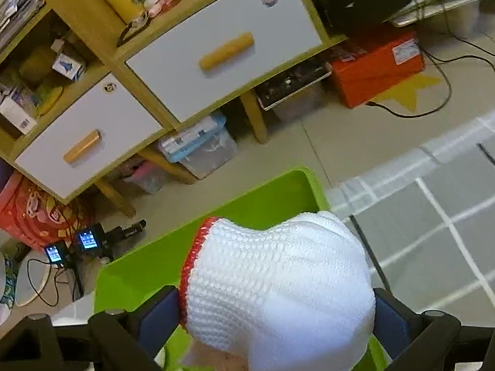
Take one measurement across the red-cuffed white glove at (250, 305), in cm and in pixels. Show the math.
Real size ~ 6.8 cm
Edges: (182, 309), (375, 298)
Size in pixels = sqrt((375 - 182)**2 + (309 - 298)**2) = 193 px
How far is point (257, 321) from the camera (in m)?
0.109
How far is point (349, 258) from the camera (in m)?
0.122
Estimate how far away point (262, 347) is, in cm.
11.0
